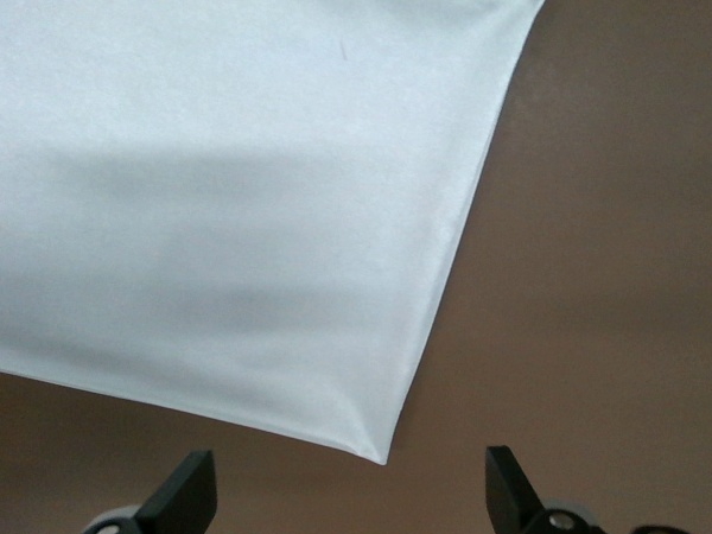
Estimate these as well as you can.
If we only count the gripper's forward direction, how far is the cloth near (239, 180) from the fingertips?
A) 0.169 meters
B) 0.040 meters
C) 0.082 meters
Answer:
A) 0.169 meters
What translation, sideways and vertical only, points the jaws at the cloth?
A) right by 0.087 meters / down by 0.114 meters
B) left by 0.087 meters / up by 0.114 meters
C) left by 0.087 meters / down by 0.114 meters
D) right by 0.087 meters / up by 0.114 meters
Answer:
B) left by 0.087 meters / up by 0.114 meters
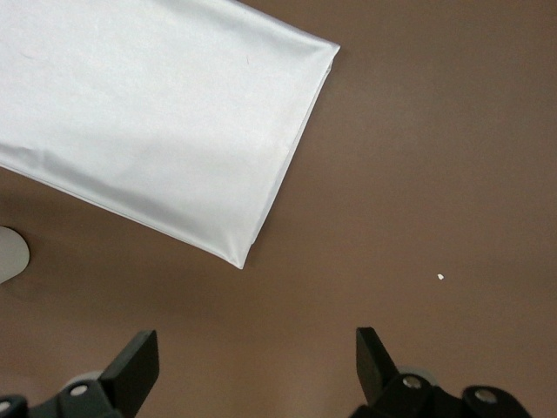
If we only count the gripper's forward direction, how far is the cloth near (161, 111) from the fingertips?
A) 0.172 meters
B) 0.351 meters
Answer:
B) 0.351 meters
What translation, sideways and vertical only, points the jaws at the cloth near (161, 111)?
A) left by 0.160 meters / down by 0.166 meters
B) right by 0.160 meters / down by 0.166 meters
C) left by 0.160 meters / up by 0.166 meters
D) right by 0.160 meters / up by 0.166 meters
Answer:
C) left by 0.160 meters / up by 0.166 meters
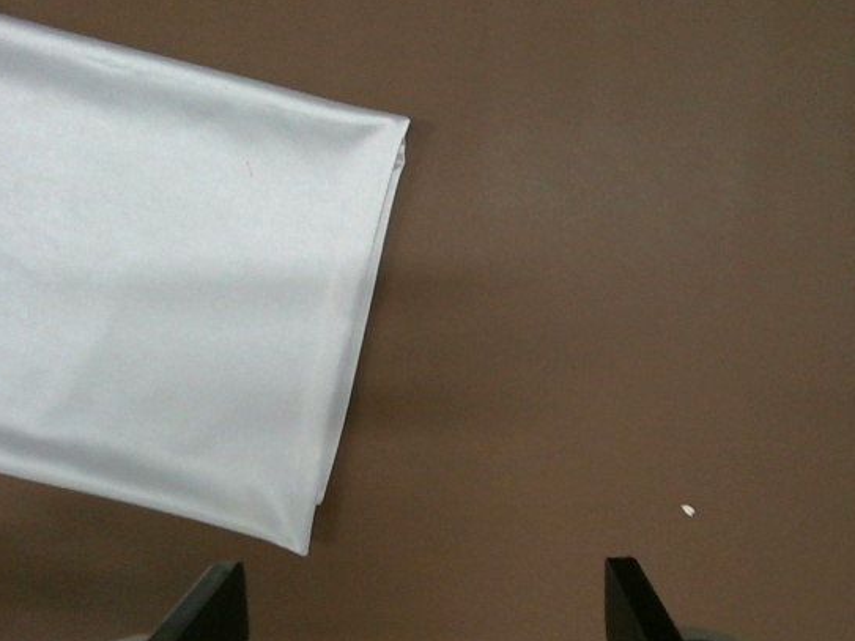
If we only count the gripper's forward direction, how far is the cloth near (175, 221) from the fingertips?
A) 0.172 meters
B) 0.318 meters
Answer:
B) 0.318 meters
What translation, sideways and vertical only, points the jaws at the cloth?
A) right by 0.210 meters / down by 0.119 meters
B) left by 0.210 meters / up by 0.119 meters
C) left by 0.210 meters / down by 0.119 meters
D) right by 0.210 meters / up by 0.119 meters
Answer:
B) left by 0.210 meters / up by 0.119 meters
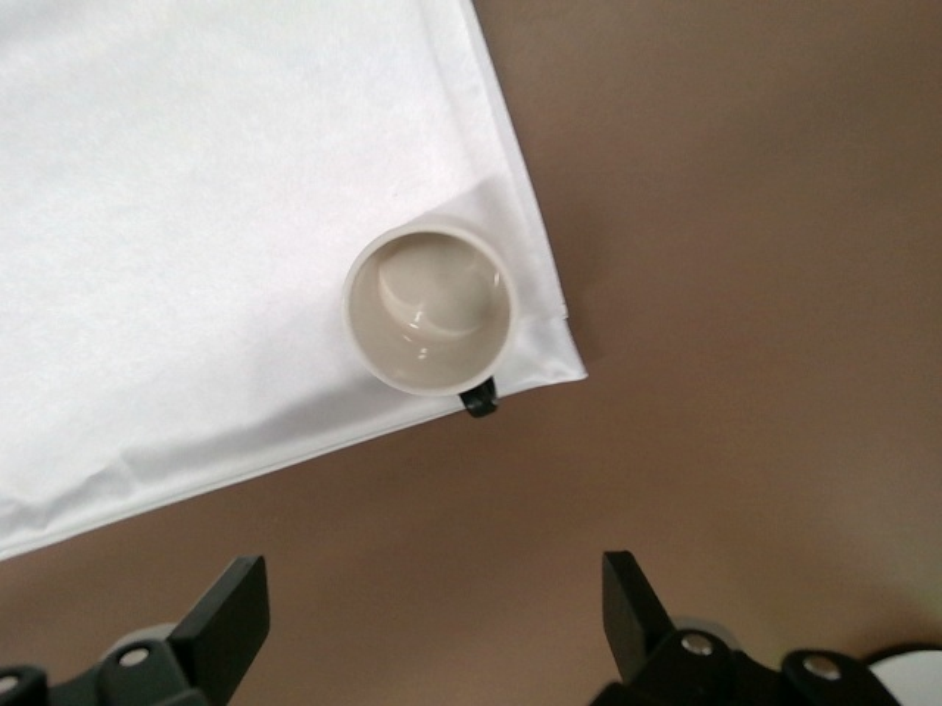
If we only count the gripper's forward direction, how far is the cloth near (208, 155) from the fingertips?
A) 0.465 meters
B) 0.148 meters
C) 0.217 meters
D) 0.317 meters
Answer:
C) 0.217 meters
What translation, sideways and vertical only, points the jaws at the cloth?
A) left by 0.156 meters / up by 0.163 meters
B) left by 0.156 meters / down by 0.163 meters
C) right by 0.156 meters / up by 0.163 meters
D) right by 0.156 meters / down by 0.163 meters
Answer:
A) left by 0.156 meters / up by 0.163 meters
